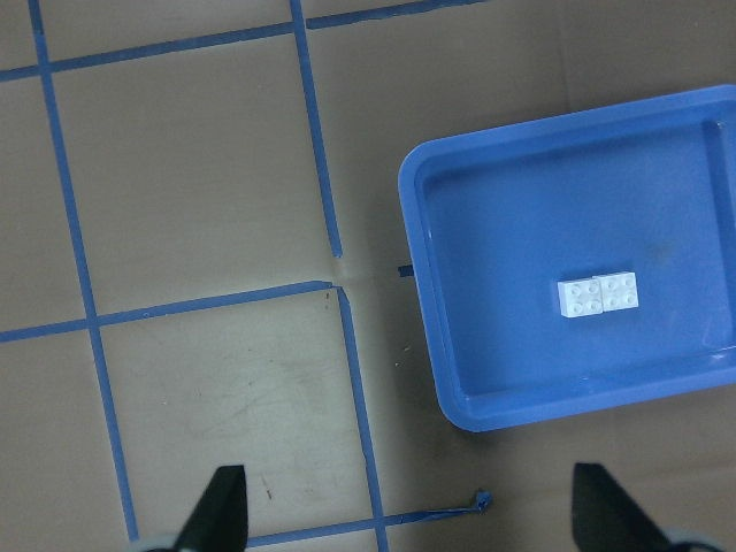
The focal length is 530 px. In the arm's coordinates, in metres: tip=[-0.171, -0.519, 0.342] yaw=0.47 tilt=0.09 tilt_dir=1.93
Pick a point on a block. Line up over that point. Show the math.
Block: pixel (581, 299)
Going straight down, the gripper lands at: (383, 329)
Offset right in the picture ≈ 0.182 m
Offset up in the picture ≈ 0.027 m
Picture right, in the arm's axes = (cos(yaw), sin(yaw)) = (cos(0.47), sin(0.47)) = (0.892, 0.453)
Picture up, in the arm's axes = (-sin(yaw), cos(yaw)) = (-0.453, 0.892)
Move = offset right × picture right + offset up × picture up = 0.182 × (0.892, 0.453) + 0.027 × (-0.453, 0.892) = (0.150, 0.107) m
New position = tip + move = (-0.171, -0.519) + (0.150, 0.107) = (-0.021, -0.412) m
Length of the move = √(0.150² + 0.107²) = 0.184 m
Lined up to begin with (within 0.02 m)? 0.184 ≥ 0.02, so no
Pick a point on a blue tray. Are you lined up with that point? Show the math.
Blue tray: pixel (518, 209)
Going straight down, the gripper lands at: (383, 329)
Offset right in the picture ≈ 0.129 m
Offset up in the picture ≈ 0.113 m
Picture right, in the arm's axes = (cos(yaw), sin(yaw)) = (cos(0.47), sin(0.47)) = (0.892, 0.453)
Picture up, in the arm's axes = (-sin(yaw), cos(yaw)) = (-0.453, 0.892)
Move = offset right × picture right + offset up × picture up = 0.129 × (0.892, 0.453) + 0.113 × (-0.453, 0.892) = (0.064, 0.159) m
New position = tip + move = (-0.171, -0.519) + (0.064, 0.159) = (-0.107, -0.360) m
Length of the move = √(0.064² + 0.159²) = 0.171 m
Lined up (within 0.02 m)? 0.171 ≥ 0.02, so no
